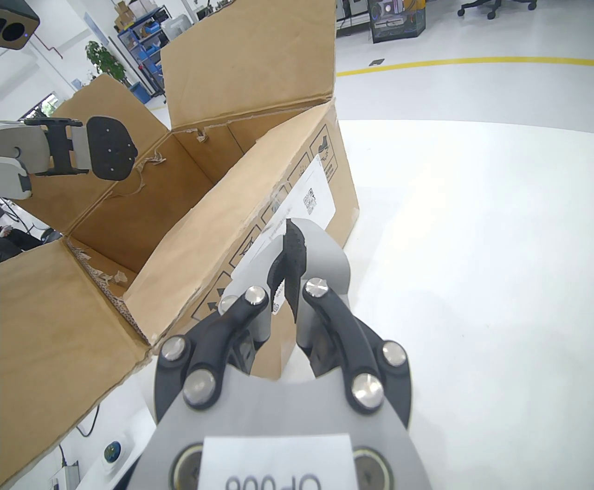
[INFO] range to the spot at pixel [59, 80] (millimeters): 4180
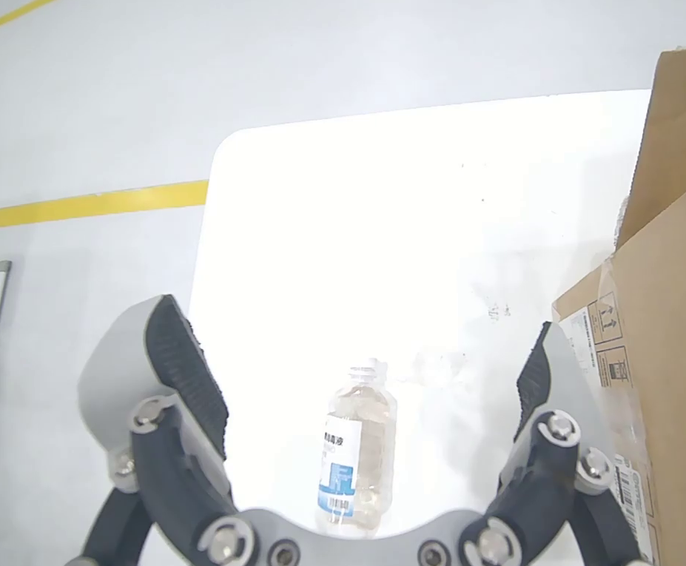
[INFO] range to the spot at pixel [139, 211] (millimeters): 1411
